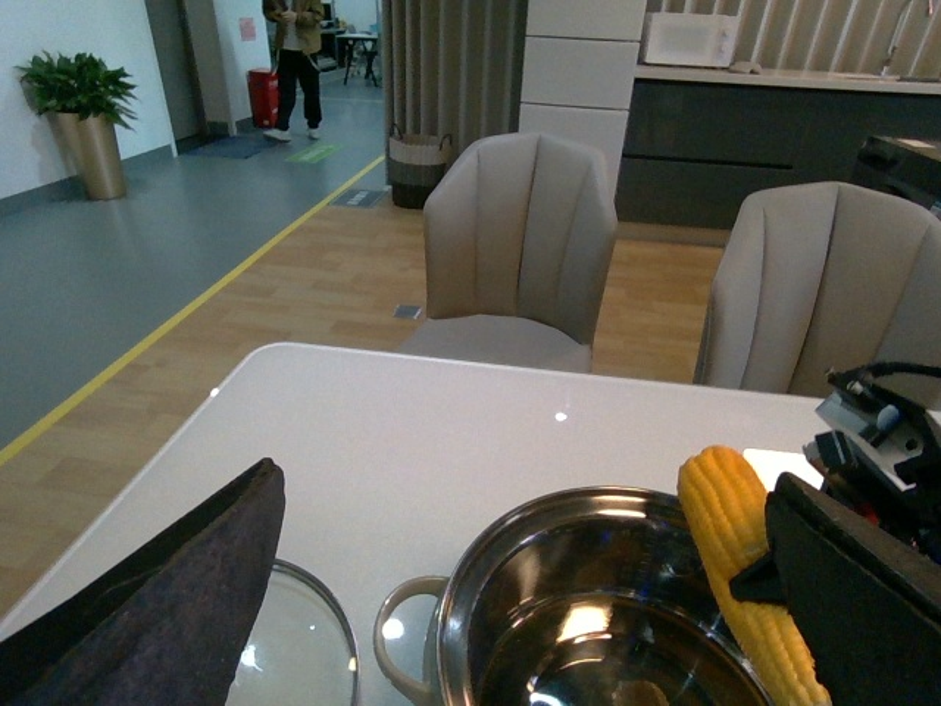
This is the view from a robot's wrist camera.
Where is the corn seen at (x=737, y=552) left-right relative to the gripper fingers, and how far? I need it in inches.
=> 5.0 to the right
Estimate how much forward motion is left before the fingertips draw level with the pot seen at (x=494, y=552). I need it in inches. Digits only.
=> 6.9
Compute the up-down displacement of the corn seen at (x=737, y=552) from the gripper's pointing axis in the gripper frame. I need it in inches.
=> 6.4 down
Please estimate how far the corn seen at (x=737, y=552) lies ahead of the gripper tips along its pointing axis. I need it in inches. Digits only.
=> 5.1
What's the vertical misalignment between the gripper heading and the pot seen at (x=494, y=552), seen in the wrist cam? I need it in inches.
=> 8.4 down
